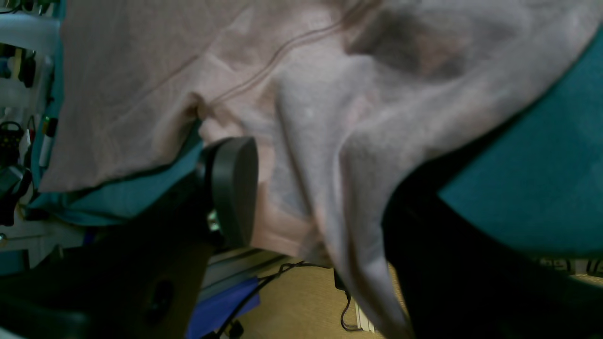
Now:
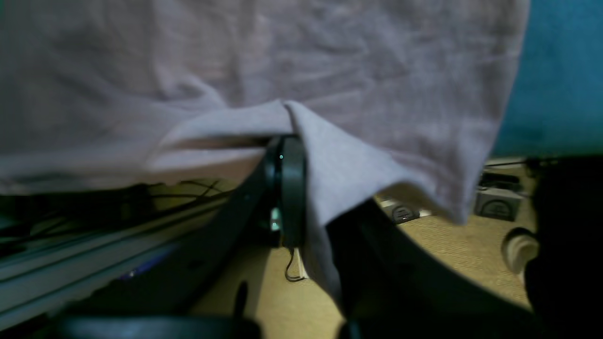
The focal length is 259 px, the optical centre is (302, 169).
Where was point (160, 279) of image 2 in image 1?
on the gripper
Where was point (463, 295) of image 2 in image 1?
on the gripper
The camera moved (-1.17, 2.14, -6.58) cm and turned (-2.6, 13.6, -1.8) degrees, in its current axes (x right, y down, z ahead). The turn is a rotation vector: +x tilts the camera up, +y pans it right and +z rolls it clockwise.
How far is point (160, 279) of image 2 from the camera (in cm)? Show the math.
Match in image 1: it moves with the camera, so can't triangulate
Estimated depth: about 5.2 cm
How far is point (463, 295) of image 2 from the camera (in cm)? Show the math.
Match in image 1: it moves with the camera, so can't triangulate
Estimated depth: about 4.8 cm
